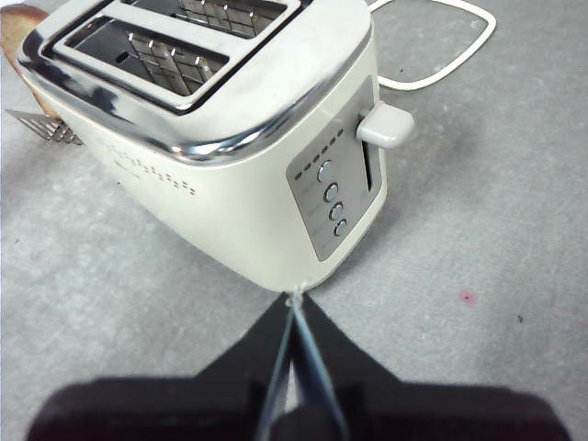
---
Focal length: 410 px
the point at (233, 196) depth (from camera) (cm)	22
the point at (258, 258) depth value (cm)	28
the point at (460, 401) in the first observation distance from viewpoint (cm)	6
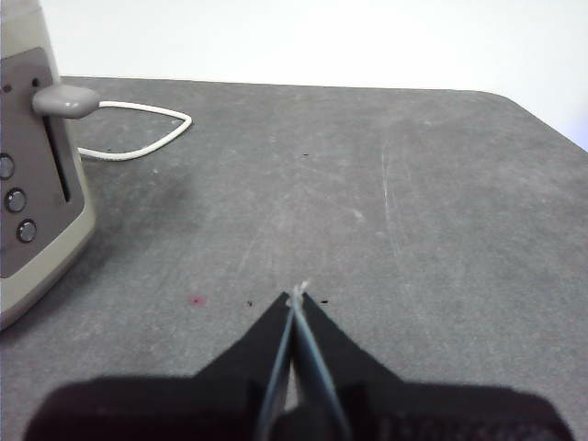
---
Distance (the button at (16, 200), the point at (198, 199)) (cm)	18
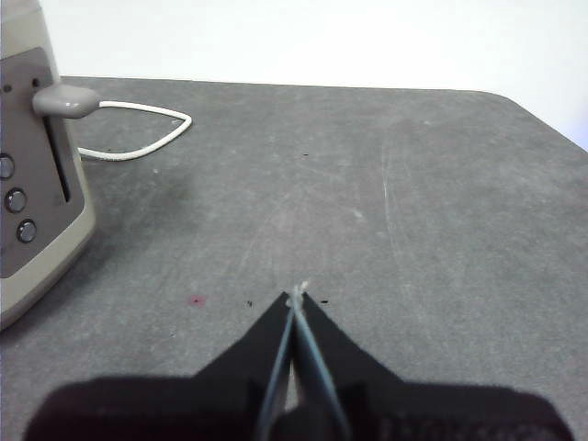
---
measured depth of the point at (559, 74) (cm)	72
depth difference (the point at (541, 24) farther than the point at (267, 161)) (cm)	20
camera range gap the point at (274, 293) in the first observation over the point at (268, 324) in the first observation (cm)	25
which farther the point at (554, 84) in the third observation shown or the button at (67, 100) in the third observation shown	point at (554, 84) in the third observation shown
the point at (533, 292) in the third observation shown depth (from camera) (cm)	32
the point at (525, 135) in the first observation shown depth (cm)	39
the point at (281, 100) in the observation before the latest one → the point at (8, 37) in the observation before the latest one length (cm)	47
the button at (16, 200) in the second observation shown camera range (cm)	23
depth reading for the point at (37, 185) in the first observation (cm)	51
